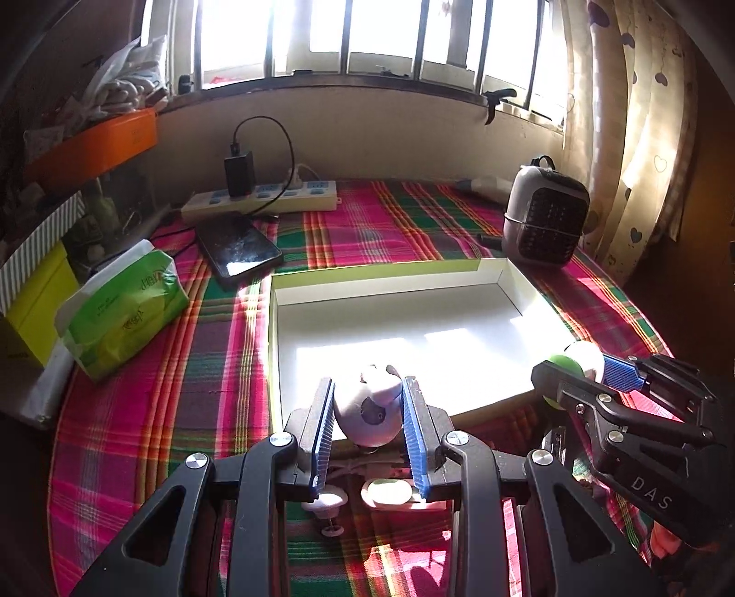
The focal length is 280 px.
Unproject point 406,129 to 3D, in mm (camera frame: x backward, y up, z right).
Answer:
(-465, 356, 75)

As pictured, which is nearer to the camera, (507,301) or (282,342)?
(282,342)

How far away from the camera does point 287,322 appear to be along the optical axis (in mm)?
235

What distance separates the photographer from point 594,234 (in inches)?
15.97

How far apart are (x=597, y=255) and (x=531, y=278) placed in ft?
1.013

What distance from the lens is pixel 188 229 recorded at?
358 millimetres

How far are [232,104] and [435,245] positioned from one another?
441mm

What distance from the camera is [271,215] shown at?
15.10 inches

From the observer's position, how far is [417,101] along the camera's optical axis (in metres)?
0.427

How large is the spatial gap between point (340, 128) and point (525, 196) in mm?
358

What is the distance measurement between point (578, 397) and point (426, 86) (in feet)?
1.850

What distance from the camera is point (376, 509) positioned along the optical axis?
126 mm

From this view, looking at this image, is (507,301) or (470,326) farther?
(507,301)

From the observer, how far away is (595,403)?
0.091 meters

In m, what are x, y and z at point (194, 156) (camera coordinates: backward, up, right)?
(-0.404, 0.295, -0.328)

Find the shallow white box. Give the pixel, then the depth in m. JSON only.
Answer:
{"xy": [514, 284], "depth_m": 0.269}

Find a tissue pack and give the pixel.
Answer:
(121, 305)

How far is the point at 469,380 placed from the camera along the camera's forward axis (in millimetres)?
205

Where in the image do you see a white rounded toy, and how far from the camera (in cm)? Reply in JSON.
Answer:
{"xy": [371, 416], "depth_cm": 10.6}

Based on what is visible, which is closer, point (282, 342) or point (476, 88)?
point (282, 342)
